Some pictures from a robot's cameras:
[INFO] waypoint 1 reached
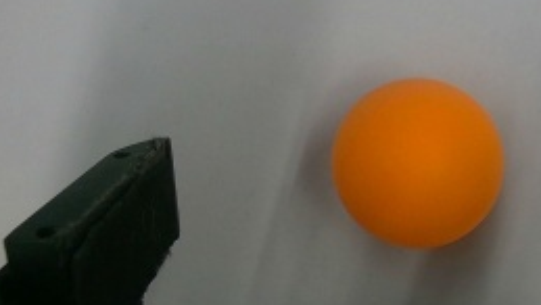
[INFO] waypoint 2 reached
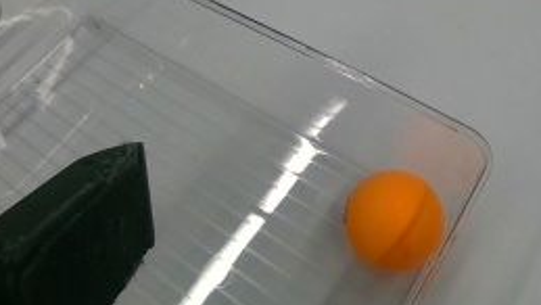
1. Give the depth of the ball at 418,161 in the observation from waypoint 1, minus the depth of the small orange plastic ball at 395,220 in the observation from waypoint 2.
-75 mm
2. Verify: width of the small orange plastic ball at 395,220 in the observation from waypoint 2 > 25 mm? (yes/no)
Yes
